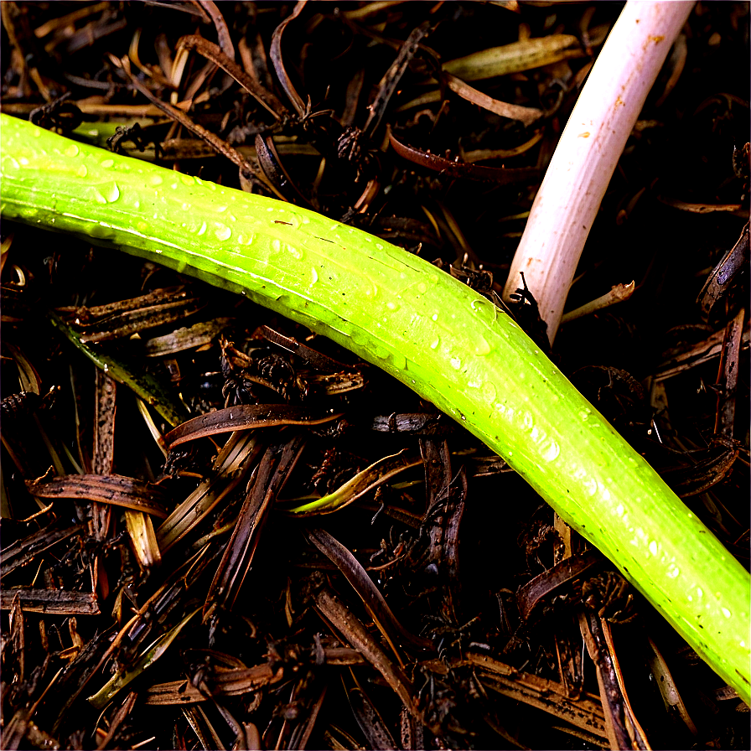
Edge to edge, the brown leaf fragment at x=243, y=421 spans 0.4 centimeters.
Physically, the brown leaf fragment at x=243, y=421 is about 2.5 centimeters in length.
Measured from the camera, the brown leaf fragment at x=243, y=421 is 13.8 centimeters away.
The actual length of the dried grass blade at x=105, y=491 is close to 2.0 centimeters.
